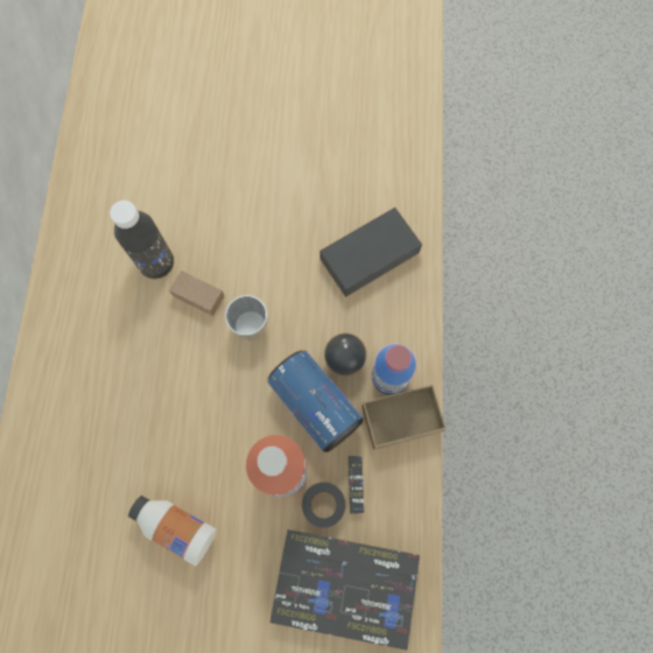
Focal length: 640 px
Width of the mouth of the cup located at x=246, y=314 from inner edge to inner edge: 2.1 in
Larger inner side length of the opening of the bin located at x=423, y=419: 3.6 in
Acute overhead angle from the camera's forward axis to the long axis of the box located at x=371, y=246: 58°
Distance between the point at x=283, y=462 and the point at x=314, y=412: 4.7 in
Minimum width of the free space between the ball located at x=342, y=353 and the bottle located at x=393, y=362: 0.5 in
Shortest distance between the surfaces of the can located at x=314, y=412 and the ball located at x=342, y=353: 0.4 in
